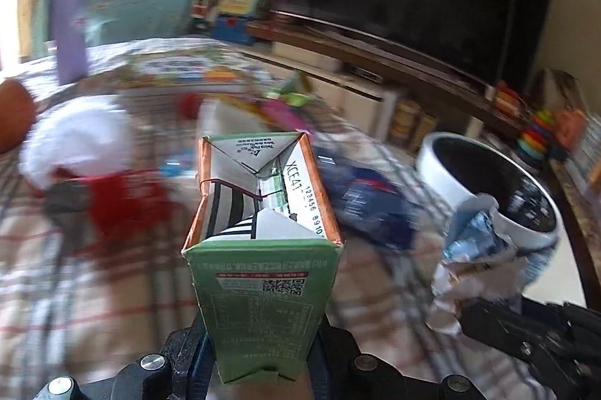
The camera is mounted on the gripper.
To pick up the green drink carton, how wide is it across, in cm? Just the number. 3.3
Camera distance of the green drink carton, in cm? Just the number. 6.5
